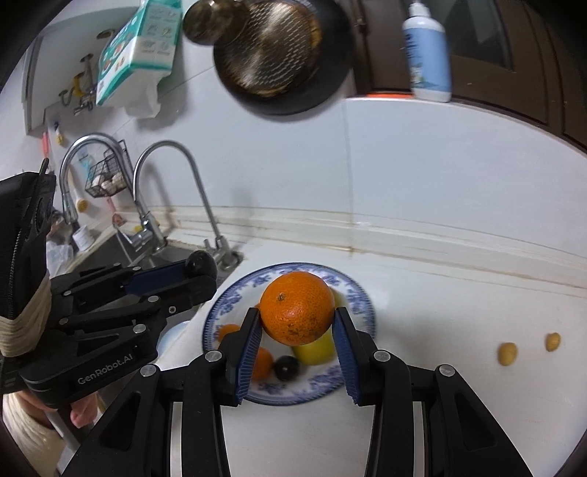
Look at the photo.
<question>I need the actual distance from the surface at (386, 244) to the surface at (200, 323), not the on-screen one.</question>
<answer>318 mm</answer>
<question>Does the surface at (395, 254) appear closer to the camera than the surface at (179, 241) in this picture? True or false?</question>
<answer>true</answer>
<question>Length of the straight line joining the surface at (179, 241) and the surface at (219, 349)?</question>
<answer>527 mm</answer>
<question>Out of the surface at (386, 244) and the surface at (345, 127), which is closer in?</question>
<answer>the surface at (345, 127)</answer>
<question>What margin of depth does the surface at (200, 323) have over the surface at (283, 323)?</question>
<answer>194 mm</answer>
